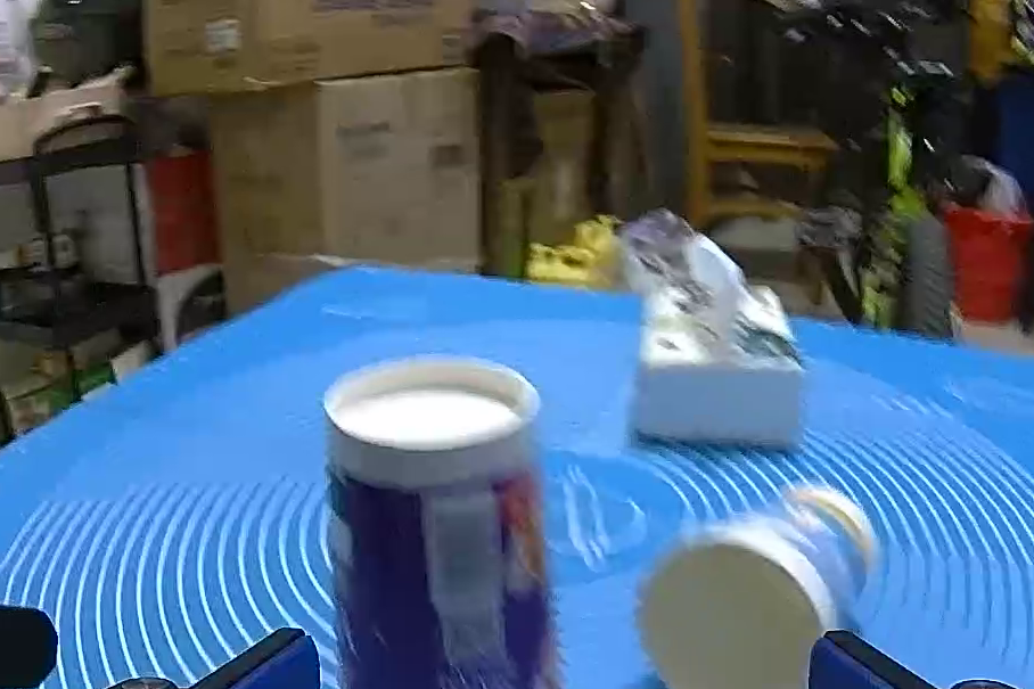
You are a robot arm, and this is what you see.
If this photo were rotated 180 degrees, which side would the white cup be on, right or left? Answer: left
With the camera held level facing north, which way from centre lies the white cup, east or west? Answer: east
